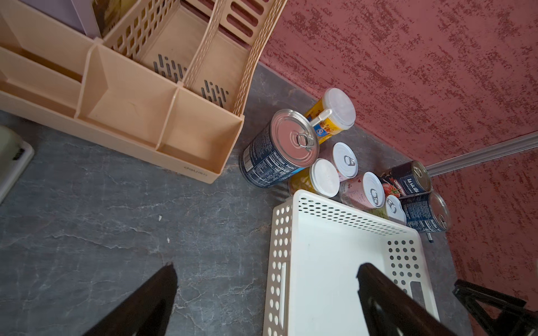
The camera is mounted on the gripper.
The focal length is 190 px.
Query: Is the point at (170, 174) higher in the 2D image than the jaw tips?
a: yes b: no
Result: a
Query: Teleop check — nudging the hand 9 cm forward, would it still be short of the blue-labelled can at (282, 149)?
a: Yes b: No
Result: a
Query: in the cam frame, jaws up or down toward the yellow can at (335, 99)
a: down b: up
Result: b
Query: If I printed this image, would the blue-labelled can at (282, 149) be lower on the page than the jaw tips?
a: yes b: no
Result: b
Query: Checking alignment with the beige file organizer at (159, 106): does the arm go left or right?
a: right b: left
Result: b
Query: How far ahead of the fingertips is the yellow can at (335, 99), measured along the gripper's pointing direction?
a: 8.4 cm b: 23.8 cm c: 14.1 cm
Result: b
